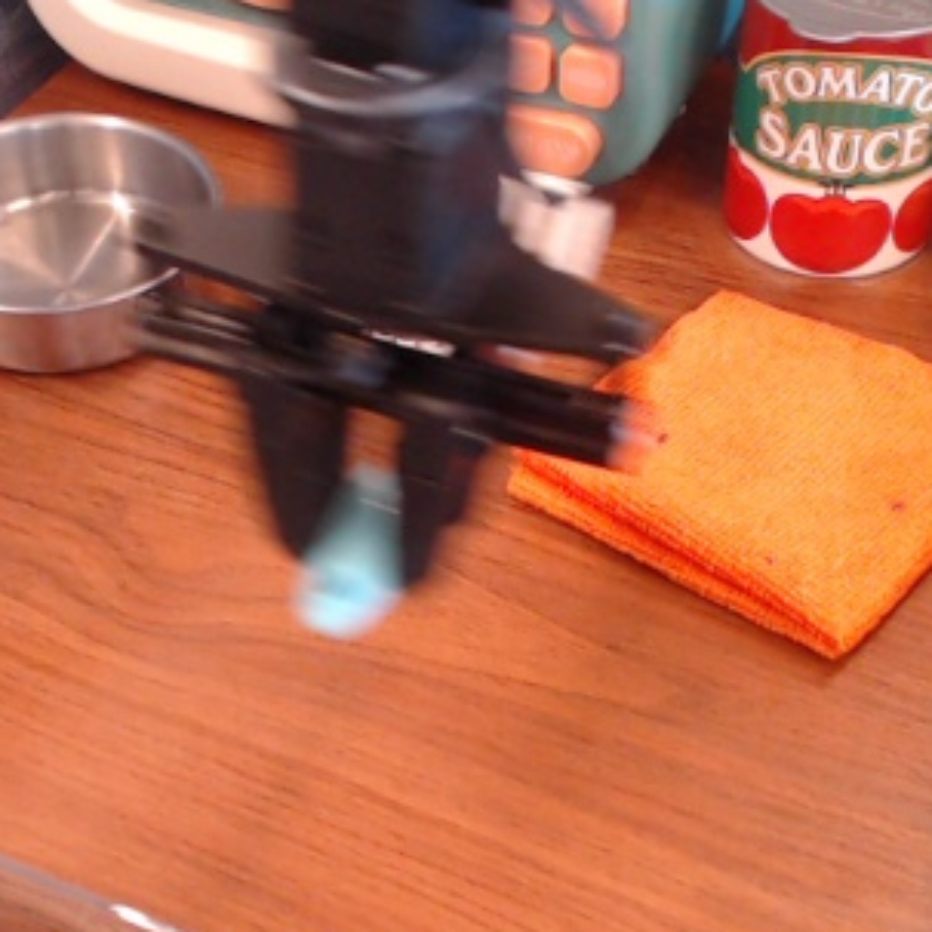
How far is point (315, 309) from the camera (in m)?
0.340
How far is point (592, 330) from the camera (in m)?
0.335
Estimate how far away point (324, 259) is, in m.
0.333
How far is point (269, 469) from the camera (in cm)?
36.8
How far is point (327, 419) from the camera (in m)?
0.369
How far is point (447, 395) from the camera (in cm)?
34.4
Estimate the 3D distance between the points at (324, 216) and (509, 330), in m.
0.038
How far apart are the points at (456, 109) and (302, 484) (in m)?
0.092
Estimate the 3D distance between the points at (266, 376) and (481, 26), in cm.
7.9
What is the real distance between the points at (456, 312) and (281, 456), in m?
0.049
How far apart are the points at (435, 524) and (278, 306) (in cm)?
5.1
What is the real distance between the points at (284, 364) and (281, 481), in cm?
2.8
